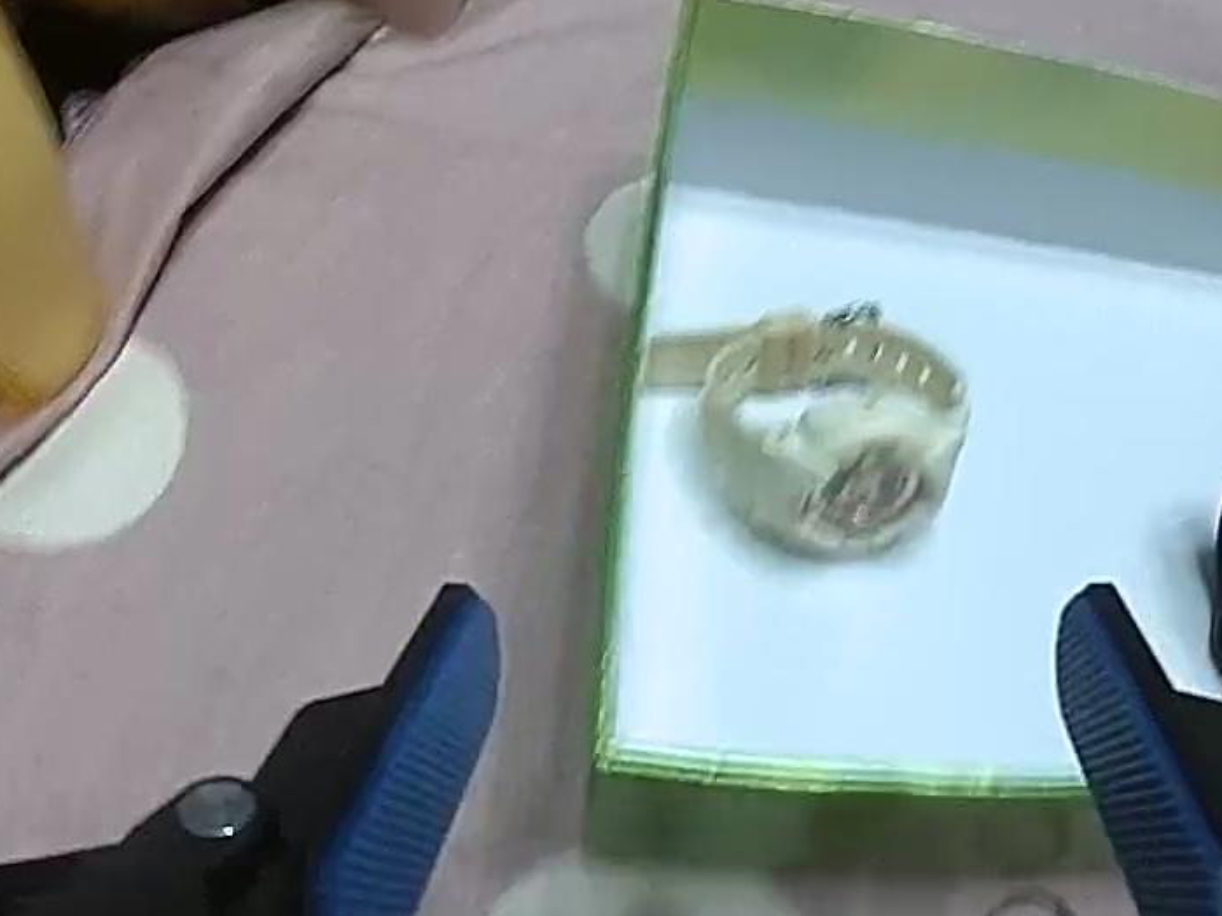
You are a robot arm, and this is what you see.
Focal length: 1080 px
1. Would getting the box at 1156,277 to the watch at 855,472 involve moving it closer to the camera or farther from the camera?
closer
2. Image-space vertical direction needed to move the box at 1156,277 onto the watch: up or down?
down
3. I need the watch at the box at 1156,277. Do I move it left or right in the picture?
right
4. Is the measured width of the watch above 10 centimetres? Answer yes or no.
no
